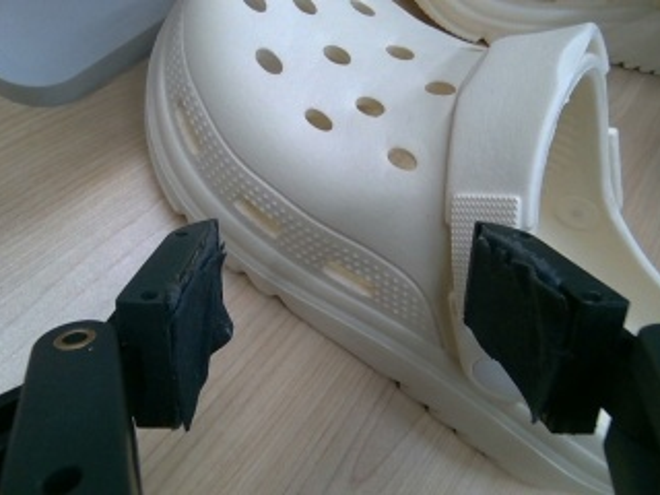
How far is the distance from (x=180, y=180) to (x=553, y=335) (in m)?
0.123

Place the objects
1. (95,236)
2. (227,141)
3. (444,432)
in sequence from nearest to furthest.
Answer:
(227,141) → (95,236) → (444,432)

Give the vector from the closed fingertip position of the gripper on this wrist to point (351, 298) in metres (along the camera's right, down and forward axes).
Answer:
(0.004, 0.010, 0.034)

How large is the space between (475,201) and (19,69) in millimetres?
167

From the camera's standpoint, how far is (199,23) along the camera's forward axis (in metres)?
0.133

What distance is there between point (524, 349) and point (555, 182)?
0.367ft

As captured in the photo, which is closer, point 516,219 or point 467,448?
point 516,219

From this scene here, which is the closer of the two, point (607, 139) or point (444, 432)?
point (607, 139)

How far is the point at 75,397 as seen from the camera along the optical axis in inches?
2.20

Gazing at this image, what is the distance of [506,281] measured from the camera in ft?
0.284

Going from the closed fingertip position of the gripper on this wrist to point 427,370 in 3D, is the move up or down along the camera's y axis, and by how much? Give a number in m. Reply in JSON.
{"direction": "down", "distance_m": 0.034}

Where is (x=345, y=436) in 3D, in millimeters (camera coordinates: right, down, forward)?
(5, 70, 166)

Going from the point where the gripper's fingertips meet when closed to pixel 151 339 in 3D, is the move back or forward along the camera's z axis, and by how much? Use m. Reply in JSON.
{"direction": "back", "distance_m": 0.043}

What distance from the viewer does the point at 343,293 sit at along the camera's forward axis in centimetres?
14.7

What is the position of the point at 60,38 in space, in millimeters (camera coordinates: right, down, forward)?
(-106, -82, 167)

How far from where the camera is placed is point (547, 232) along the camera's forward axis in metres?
0.183

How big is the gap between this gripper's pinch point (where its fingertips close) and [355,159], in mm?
36

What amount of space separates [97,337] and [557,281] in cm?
7.5

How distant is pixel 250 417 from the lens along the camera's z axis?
0.156 m

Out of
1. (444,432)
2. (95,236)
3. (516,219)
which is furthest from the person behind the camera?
(444,432)

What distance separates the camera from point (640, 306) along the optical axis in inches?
6.97

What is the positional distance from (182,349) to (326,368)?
10.4 centimetres

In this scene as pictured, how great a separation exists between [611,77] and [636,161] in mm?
66

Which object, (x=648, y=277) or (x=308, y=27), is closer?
(x=308, y=27)

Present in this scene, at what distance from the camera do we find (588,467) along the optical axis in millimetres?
150

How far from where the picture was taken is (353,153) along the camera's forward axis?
12.7 cm

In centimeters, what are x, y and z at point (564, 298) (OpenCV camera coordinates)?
(3.7, 0.8, 7.4)
